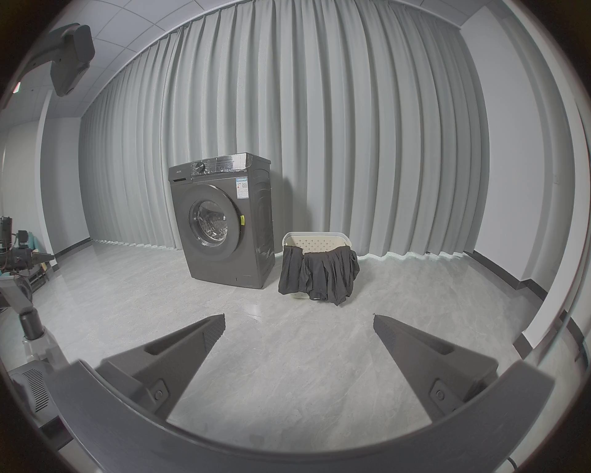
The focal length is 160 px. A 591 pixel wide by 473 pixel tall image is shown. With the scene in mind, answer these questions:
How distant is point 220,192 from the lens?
0.797 meters

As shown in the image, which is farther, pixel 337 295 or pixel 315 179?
pixel 315 179

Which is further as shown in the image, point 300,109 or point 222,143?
point 222,143

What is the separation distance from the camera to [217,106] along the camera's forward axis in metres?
1.150

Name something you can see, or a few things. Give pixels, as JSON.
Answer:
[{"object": "dark baseboard", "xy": [498, 269]}, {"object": "white side wall", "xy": [523, 185]}]

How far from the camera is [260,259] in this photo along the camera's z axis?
1.010 meters

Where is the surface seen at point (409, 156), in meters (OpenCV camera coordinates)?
(0.974, -0.686, 1.110)

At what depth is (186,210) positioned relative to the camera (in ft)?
2.920

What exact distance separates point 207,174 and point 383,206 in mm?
1351

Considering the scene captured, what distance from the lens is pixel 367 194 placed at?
1.236m

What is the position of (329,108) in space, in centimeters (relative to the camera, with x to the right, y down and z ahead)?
(27.6, -104.1, 107.3)

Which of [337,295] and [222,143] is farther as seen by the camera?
[222,143]

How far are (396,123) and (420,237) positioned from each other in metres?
1.062

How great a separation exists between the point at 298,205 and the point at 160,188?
1.573 metres

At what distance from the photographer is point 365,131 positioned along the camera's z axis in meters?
1.090

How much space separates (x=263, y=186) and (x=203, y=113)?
1046 millimetres

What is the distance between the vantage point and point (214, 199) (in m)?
0.828

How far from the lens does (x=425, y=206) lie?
1.226 meters
